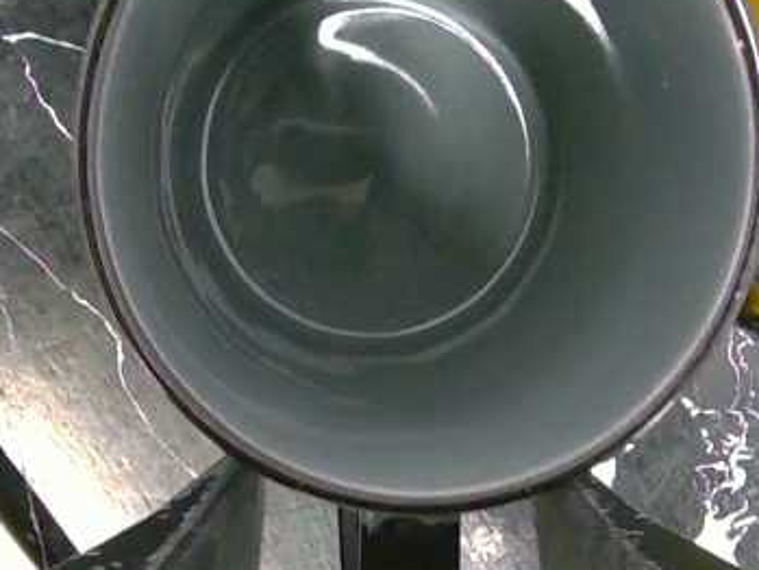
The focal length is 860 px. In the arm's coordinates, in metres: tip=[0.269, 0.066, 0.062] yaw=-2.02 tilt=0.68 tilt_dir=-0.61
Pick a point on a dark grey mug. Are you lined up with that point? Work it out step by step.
Dark grey mug: pixel (427, 129)
Spot straight below the gripper: (398, 472)
Error right in the picture: about 0.005 m
Error up in the picture: about 0.058 m
Picture right, in the arm's axes = (cos(yaw), sin(yaw)) = (cos(-2.02), sin(-2.02)) = (-0.434, -0.901)
Picture up, in the arm's axes = (-sin(yaw), cos(yaw)) = (0.901, -0.434)
Move = error right * picture right + error up * picture up = 0.005 * (-0.434, -0.901) + 0.058 * (0.901, -0.434) = (0.050, -0.030) m
Goal = tip + move = (0.269, 0.066) + (0.050, -0.030) = (0.319, 0.036) m
Length of the move = sqrt(0.050^2 + (-0.030)^2) = 0.058 m
Lined up (within 0.02 m)? 0.058 >= 0.02, so no
